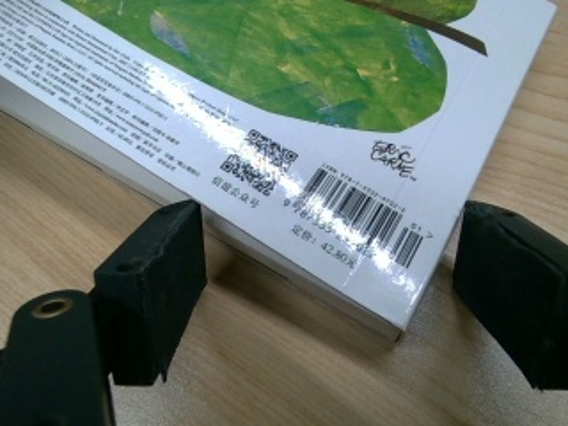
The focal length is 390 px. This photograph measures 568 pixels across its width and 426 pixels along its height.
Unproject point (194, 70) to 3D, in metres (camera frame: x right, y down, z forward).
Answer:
(-0.026, -0.041, 0.113)

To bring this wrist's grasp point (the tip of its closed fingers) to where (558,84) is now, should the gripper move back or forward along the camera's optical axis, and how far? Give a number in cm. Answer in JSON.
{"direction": "forward", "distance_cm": 2.0}

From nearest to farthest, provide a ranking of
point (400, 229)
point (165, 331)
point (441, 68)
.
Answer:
point (165, 331) → point (400, 229) → point (441, 68)

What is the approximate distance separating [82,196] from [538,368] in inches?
5.04

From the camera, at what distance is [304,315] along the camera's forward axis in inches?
3.98

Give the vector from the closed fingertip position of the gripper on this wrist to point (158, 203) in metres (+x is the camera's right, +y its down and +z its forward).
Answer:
(-0.051, -0.009, 0.006)

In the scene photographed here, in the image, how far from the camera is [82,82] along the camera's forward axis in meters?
0.111

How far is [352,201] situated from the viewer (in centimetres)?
9.6

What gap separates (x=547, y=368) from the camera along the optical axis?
0.063 meters

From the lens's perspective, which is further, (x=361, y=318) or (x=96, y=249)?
(x=96, y=249)

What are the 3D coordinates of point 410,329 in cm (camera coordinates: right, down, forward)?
(3.2, 3.0, 9.7)

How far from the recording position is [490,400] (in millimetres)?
88

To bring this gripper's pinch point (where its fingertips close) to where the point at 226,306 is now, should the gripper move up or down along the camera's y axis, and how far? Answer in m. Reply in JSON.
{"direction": "down", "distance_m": 0.019}

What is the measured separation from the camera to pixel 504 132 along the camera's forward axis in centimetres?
12.4

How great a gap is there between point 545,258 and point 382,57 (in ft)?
0.252

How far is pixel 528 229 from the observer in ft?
0.237

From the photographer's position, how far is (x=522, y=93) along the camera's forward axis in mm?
131

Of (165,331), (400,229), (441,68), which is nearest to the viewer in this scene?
(165,331)

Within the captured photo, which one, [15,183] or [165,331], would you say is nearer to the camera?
[165,331]

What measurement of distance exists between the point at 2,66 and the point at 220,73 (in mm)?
63

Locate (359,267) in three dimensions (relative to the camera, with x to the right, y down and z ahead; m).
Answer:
(0.018, 0.013, 0.089)

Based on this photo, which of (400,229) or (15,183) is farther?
(15,183)

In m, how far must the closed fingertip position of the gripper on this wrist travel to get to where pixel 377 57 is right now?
0.056

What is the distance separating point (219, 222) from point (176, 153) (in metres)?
0.024

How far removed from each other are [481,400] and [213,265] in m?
0.075

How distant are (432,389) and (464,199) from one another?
45 millimetres

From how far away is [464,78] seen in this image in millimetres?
112
